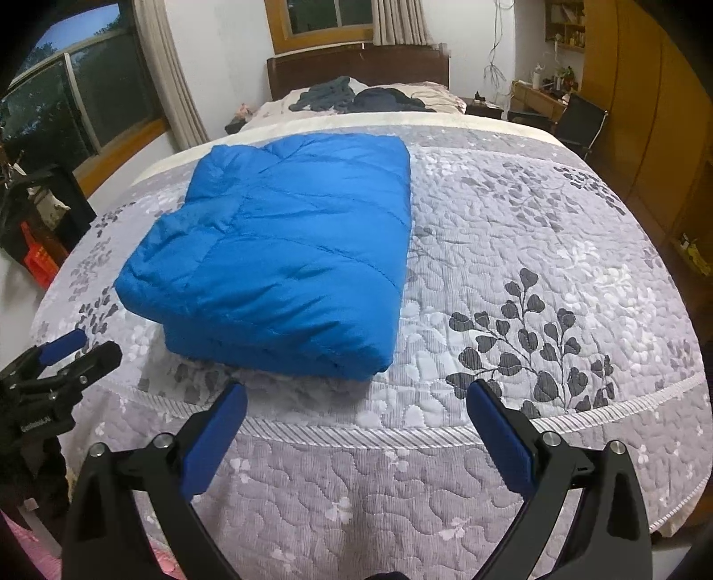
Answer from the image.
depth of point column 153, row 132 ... 1.362m
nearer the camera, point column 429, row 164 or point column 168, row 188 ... Point column 429, row 164
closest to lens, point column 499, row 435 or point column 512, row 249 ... Point column 499, row 435
